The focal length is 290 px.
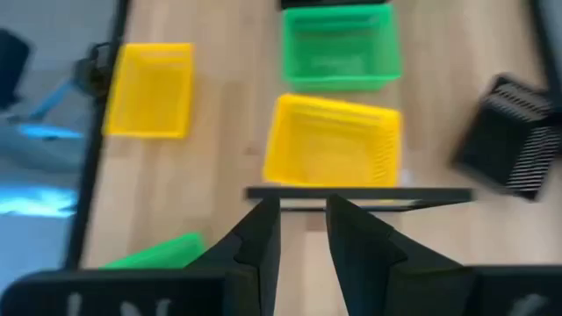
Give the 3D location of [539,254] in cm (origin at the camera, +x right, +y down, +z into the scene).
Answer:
(37.0, 14.1, 40.4)

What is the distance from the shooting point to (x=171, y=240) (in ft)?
1.318

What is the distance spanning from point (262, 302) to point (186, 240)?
1.216ft

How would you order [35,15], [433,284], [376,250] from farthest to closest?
1. [35,15]
2. [376,250]
3. [433,284]

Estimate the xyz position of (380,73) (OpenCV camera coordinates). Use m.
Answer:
(0.156, -0.131, 0.445)

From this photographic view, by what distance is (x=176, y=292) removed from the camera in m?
0.035

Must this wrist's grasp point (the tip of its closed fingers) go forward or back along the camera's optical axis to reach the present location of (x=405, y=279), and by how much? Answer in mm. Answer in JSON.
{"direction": "back", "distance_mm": 54}

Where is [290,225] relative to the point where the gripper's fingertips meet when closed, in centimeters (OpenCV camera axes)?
(0.2, 8.1, 30.6)

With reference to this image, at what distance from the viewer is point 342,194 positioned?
240mm

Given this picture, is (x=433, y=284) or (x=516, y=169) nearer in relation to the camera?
(x=433, y=284)

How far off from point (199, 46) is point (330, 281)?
45.0 centimetres

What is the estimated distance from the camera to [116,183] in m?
0.438

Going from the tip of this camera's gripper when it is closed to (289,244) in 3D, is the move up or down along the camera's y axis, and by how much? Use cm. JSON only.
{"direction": "down", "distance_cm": 10.8}

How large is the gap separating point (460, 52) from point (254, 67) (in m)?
0.357

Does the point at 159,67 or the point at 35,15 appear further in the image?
the point at 35,15

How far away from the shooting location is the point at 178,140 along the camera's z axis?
45.9cm

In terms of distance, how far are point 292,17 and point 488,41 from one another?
35.0 centimetres

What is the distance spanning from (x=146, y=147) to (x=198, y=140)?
8.3 cm

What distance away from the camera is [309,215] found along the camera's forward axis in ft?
1.367

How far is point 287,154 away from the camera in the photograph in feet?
1.396

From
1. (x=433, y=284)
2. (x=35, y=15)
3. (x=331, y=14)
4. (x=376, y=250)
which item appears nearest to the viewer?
(x=433, y=284)

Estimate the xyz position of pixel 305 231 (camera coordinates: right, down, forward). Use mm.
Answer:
(35, 108, 413)

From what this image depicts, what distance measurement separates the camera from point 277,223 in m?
0.078

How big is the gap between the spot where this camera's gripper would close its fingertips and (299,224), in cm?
31.6

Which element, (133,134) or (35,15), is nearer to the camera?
(133,134)

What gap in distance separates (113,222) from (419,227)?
45.4 centimetres

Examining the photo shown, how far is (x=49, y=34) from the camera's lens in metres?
1.480
